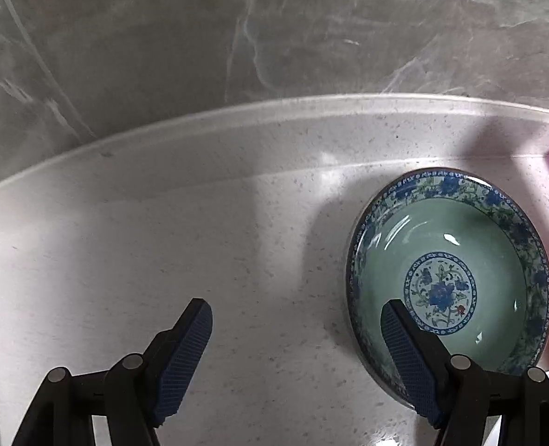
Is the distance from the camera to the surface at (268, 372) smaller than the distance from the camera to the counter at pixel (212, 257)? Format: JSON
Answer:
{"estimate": true}
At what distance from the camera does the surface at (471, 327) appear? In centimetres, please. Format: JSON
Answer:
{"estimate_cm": 15.3}
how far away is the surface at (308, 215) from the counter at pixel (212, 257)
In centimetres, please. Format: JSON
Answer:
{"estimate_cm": 7.1}
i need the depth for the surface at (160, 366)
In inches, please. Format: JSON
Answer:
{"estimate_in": 2.8}
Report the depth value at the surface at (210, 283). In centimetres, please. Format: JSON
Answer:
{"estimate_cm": 17.8}
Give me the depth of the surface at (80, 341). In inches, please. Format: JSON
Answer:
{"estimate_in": 6.3}
